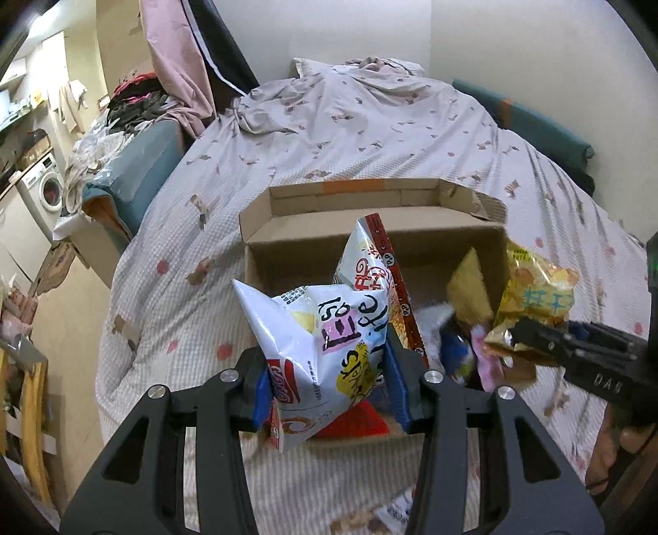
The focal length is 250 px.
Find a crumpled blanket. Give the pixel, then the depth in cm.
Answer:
[362,90], 94.2 cm

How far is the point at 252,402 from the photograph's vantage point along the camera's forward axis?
0.067 m

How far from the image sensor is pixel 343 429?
0.175m

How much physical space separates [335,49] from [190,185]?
1.289 m

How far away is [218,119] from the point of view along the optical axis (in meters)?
0.827

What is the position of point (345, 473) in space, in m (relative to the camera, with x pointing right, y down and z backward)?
(0.016, 0.219, -0.198)

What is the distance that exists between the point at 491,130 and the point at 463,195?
2.286 ft

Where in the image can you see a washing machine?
(45, 189)

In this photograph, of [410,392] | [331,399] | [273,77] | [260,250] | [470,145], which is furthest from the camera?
[273,77]

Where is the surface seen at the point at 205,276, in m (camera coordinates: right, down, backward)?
(-0.190, 0.019, -0.354)

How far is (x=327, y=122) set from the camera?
80.5 cm

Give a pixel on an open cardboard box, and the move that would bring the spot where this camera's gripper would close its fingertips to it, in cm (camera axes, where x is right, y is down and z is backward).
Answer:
[423,257], offset (11.5, -4.3, -16.6)

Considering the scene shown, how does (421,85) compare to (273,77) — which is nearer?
(421,85)

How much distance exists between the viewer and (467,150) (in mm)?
619

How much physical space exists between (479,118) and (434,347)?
99.8 cm

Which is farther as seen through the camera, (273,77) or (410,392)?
(273,77)

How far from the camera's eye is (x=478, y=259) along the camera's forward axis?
28.7cm

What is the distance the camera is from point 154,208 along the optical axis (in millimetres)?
383

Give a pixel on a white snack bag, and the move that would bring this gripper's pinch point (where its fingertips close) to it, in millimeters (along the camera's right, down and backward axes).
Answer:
[316,337], offset (-5, -8, 40)

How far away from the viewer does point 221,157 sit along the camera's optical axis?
575 millimetres

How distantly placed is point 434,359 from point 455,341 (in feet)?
0.177
